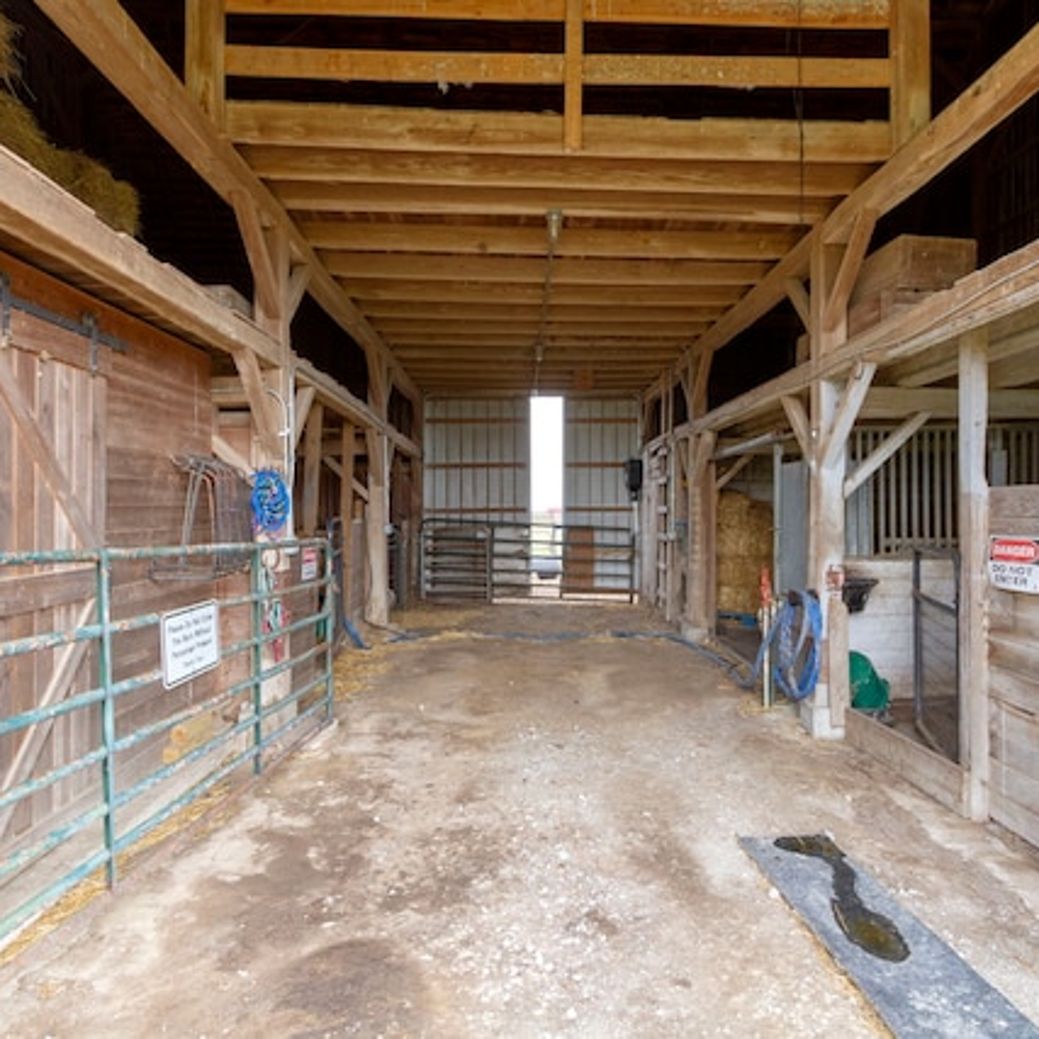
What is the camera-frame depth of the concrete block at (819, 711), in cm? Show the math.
Edges: (821, 683), (821, 739)
Actual span across the view ≈ 35.9 cm
Span in the image = 739 − 683 = 56 px
Focal length ≈ 660 px
Distance = focal length × actual span / span in the image = 660 × 35.9 / 56 = 423.1 cm
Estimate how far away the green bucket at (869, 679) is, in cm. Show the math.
Edges: (863, 653), (866, 712)
Actual span across the view ≈ 40.8 cm
Span in the image = √((866 − 863)² + (712 − 653)²) = 59 px
Distance = focal length × actual span / span in the image = 660 × 40.8 / 59 = 456.4 cm
